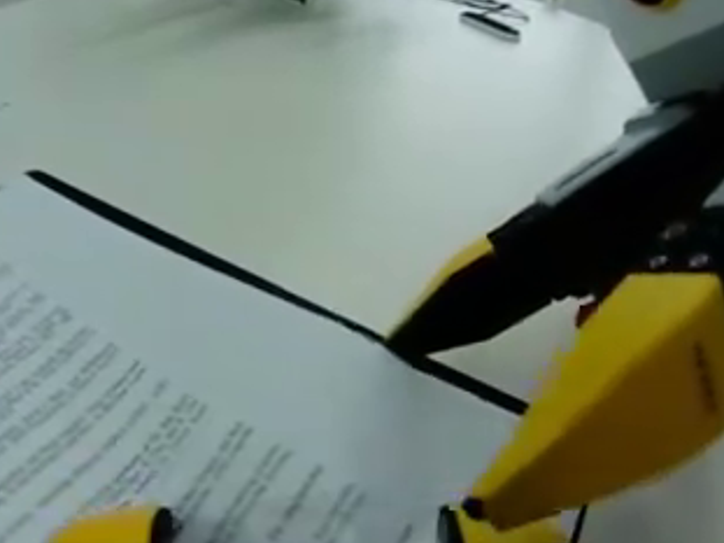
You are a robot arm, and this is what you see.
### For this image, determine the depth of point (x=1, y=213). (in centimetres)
~19.9 centimetres

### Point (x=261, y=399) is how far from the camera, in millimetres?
~148 millimetres

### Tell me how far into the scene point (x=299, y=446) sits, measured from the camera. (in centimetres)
~13.7 centimetres

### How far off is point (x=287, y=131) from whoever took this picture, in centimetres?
~31.2 centimetres

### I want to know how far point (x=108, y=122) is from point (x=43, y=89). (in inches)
~4.8 inches

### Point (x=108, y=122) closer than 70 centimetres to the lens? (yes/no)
yes

